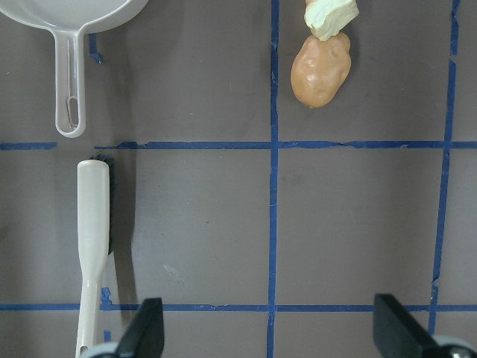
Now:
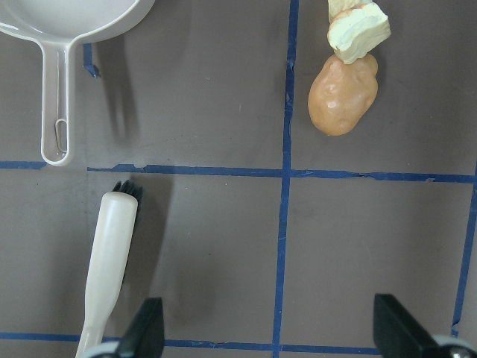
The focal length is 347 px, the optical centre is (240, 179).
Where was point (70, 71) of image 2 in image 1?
[79, 54]
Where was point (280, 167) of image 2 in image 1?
[269, 139]
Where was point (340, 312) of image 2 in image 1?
[329, 272]
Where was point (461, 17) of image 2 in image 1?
out of view
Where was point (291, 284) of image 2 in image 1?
[283, 247]
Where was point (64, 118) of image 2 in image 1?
[75, 96]
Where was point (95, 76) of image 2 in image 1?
[100, 62]
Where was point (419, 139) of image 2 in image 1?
[392, 110]
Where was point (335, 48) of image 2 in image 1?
[310, 26]
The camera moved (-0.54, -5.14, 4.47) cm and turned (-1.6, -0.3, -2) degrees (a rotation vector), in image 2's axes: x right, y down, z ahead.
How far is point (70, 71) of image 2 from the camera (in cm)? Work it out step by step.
Match in image 1: (79, 54)
Lens distortion: small
Without the rotation = (79, 54) rotated by (1.6, 0.3, 2) degrees = (84, 38)
Parallax in y = 38 - 71 = -33 px
Pixels from centre = 38 - 179 = -141 px
Depth = (focal length * move down - pixels from centre * move ahead) / parallax = (347 * (-5.14) - (-141) * 4.47) / (-33) = (-1783.58 - (-630.27)) / (-33) = -1153.31 / (-33) = 34.9 cm
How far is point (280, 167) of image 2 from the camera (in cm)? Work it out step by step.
Match in image 1: (269, 139)
Lens distortion: small
Without the rotation = (269, 139) rotated by (1.6, 0.3, 2) degrees = (272, 130)
Parallax in y = 130 - 167 = -37 px
Pixels from centre = 130 - 179 = -49 px
Depth = (focal length * move down - pixels from centre * move ahead) / parallax = (347 * (-5.14) - (-49) * 4.47) / (-37) = (-1783.58 - (-219.03)) / (-37) = -1564.55 / (-37) = 42.3 cm
